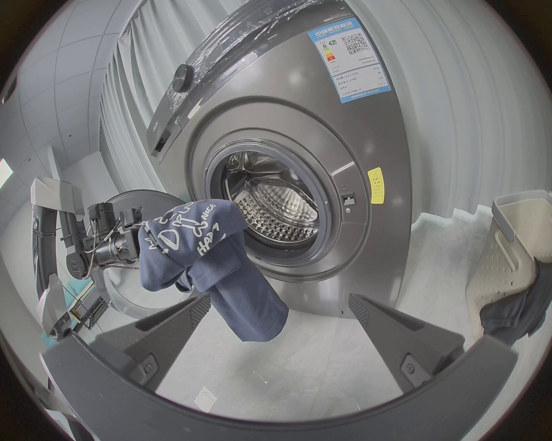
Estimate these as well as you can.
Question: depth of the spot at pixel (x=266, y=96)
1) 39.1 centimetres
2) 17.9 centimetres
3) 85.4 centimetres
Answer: 2

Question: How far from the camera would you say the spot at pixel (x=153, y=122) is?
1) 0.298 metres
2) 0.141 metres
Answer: 1

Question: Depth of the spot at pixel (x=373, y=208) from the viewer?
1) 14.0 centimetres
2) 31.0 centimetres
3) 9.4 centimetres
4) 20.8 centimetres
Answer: 4

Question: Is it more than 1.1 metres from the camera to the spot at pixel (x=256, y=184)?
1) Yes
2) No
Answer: 2

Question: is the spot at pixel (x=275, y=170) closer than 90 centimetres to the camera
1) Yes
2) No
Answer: 1

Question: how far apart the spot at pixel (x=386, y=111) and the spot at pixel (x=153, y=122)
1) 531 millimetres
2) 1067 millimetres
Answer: 1

